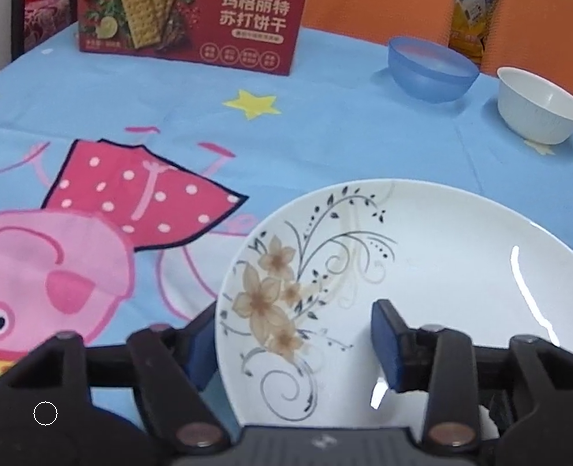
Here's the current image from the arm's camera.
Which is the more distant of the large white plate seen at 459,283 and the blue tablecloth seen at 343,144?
The blue tablecloth, I'd say.

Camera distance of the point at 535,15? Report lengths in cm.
That's 81.6 centimetres.

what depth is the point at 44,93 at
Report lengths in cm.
32.3 centimetres.

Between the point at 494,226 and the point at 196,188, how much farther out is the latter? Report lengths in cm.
Approximately 6.2 centimetres.

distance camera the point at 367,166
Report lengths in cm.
It's roughly 30.9 centimetres from the lens.

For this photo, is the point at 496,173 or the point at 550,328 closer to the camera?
It's the point at 550,328.

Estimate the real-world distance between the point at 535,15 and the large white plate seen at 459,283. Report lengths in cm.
Looks like 97.3 centimetres.

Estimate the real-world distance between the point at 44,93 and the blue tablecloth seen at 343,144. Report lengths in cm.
About 26.6 centimetres.

